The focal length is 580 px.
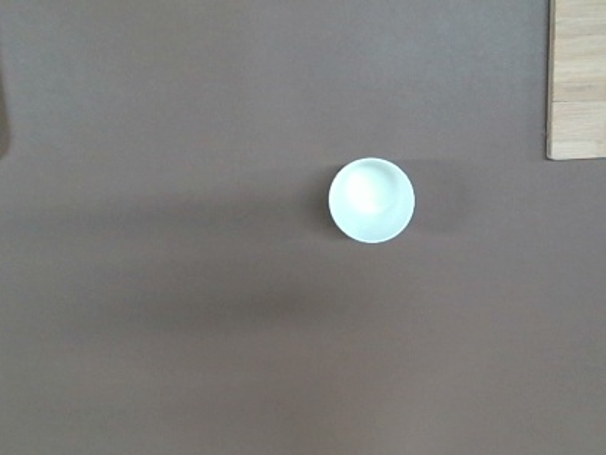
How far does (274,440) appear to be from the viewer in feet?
2.16

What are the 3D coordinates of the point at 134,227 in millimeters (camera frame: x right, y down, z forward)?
(-180, 1, 628)

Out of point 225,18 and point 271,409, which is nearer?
point 225,18

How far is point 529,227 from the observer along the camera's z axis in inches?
22.77

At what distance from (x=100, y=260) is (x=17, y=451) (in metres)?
0.28

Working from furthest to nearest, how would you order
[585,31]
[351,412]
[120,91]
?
[351,412] > [120,91] > [585,31]

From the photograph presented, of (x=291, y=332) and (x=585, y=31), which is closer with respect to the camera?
(x=585, y=31)

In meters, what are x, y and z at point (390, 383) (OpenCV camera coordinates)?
(0.098, 0.175, 0.629)

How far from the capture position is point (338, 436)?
25.54 inches

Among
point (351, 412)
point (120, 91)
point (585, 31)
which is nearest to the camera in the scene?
point (585, 31)

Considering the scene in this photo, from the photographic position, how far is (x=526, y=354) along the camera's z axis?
0.60 m

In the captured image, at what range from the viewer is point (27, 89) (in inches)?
24.13

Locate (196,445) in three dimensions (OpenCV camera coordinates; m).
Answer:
(-0.126, 0.258, 0.672)

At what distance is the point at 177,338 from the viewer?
0.65 meters

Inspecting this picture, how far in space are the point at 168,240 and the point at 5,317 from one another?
218mm

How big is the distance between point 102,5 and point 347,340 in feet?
1.38

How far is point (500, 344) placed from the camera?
605 mm

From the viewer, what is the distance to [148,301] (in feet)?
2.11

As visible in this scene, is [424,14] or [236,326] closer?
[424,14]

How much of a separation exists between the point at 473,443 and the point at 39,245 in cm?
53.5

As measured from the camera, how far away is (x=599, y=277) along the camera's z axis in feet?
1.90

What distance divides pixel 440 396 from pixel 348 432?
0.11 meters

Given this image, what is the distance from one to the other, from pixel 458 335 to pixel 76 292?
42.6 centimetres
